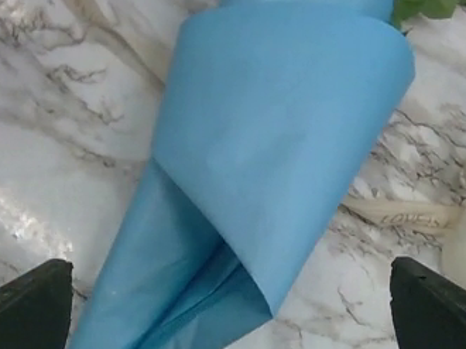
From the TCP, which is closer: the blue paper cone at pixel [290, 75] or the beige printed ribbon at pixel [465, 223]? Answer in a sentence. The blue paper cone is nearer.
